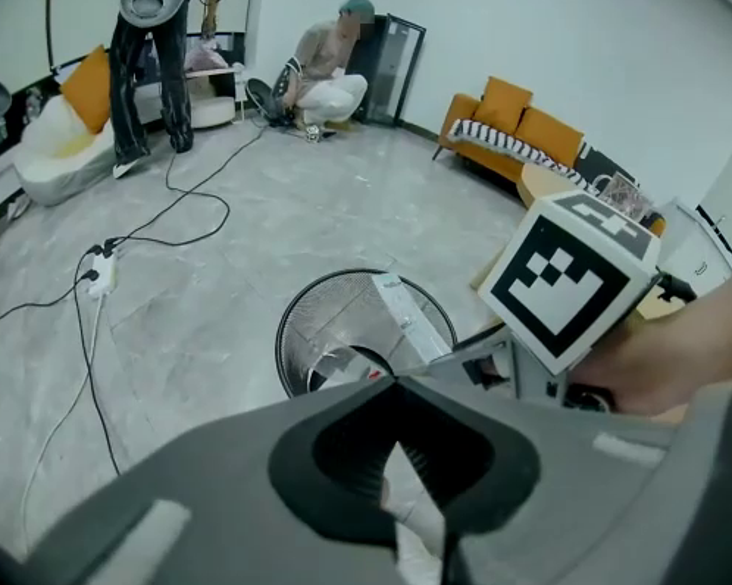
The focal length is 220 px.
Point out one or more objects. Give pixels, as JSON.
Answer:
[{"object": "white scrap", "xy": [415, 513]}]

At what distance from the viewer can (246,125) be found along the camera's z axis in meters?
1.359

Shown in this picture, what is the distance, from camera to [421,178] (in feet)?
3.995

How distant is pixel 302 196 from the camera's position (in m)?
0.882

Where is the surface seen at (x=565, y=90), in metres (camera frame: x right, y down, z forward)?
(1.518, -1.562, 0.888)

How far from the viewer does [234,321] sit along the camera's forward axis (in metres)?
0.528

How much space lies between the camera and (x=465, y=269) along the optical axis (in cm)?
78.0

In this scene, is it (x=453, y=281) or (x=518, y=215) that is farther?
(x=518, y=215)

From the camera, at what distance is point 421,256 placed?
0.782m

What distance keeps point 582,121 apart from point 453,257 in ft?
5.925

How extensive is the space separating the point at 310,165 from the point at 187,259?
791mm

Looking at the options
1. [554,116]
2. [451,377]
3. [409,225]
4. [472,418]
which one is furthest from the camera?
[554,116]

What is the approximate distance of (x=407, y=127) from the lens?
1946 millimetres

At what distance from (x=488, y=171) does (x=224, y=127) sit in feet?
7.173

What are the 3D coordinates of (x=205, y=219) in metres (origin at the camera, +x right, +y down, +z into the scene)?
(-0.597, -0.250, 0.710)

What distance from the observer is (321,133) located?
1.274 metres

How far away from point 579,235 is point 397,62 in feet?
8.143

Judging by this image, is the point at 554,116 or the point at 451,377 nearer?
the point at 451,377
